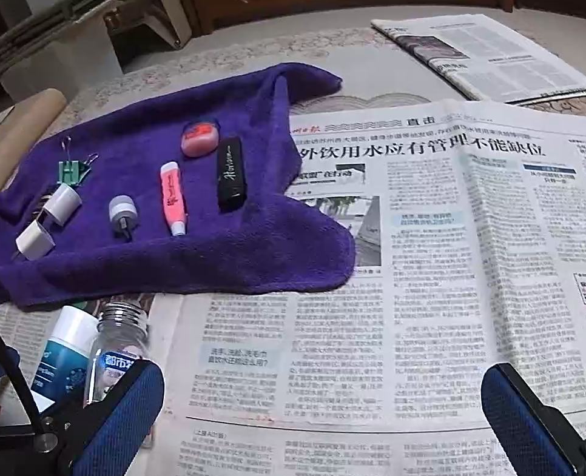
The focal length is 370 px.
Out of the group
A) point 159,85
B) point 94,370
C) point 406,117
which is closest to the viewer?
point 94,370

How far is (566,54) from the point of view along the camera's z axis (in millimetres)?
1188

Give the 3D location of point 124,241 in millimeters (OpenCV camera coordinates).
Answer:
(-135, 1, 277)

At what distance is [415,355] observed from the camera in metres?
0.18

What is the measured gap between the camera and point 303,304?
21.5cm

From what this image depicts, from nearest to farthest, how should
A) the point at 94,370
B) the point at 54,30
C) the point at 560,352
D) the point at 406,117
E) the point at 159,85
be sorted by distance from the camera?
the point at 560,352
the point at 94,370
the point at 406,117
the point at 159,85
the point at 54,30

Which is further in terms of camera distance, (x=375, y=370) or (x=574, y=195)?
(x=574, y=195)

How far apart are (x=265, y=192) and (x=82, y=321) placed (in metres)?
0.14

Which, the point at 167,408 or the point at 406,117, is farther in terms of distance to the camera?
the point at 406,117

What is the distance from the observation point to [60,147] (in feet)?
1.28

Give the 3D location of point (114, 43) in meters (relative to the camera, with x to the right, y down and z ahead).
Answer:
(-1.152, -1.239, 1.951)

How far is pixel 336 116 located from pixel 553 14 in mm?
2259

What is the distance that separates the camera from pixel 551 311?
171 millimetres

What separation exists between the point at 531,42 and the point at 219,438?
1.852ft

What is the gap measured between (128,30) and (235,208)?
2328 mm

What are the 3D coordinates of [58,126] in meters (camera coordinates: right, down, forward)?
(-0.390, -0.187, 0.512)

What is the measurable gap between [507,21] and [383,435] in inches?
80.82

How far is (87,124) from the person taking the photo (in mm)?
380

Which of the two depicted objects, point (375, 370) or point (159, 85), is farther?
point (159, 85)

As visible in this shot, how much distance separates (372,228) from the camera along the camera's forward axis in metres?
0.24

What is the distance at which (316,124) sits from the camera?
0.33m

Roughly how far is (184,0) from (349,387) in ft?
7.33

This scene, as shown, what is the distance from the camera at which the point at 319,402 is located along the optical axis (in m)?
0.18
